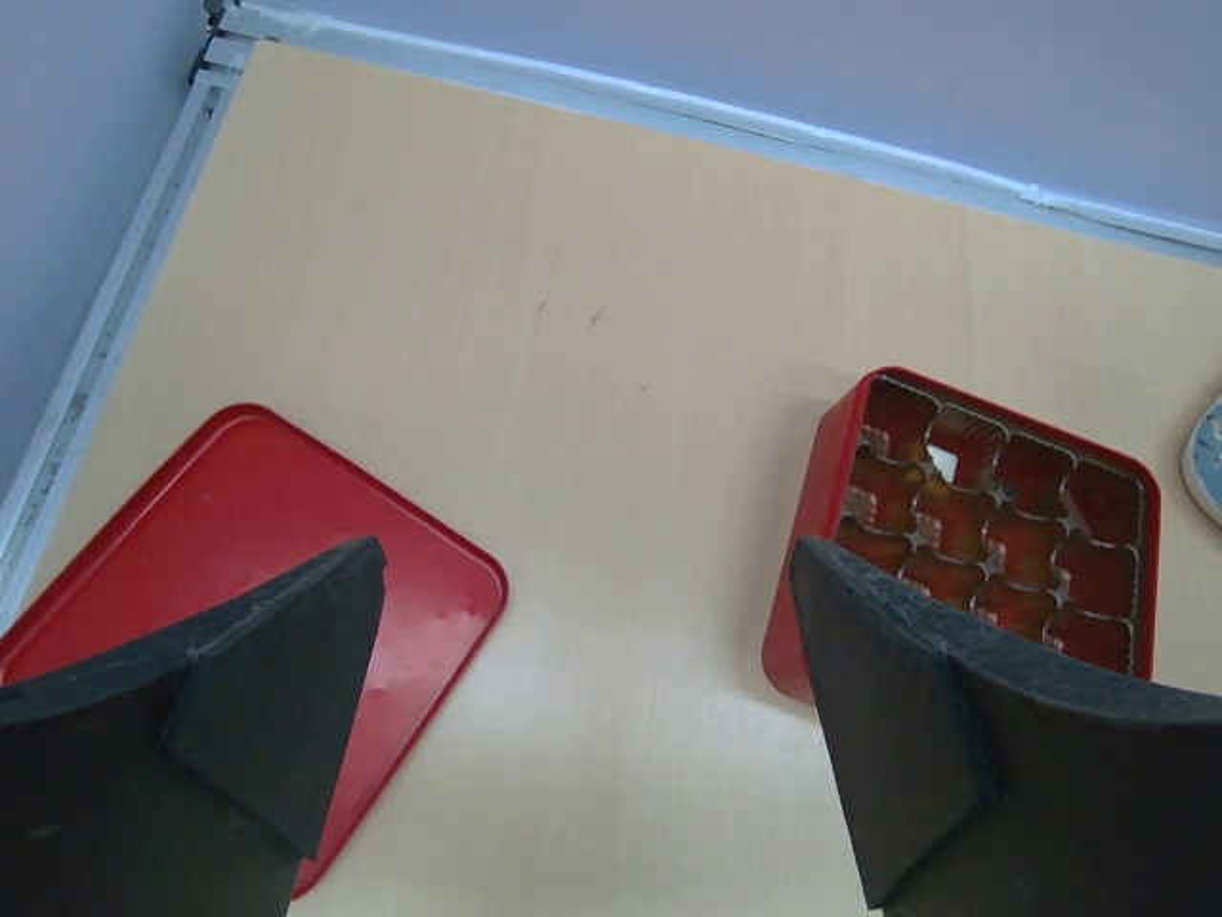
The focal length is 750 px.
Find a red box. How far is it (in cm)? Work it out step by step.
Pixel: (1007, 516)
Opposite edges: (792, 532), (1157, 548)
Size in pixels = √((1157 − 792)² + (548 − 532)²) = 365 px
Physical size ≈ 20.0 cm
Distance from the camera = focal length × physical size ÷ size in pixels = 750 × 20.0 ÷ 365 = 41.1 cm
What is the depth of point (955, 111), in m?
0.518
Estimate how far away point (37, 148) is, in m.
0.393
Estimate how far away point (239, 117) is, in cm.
46.3
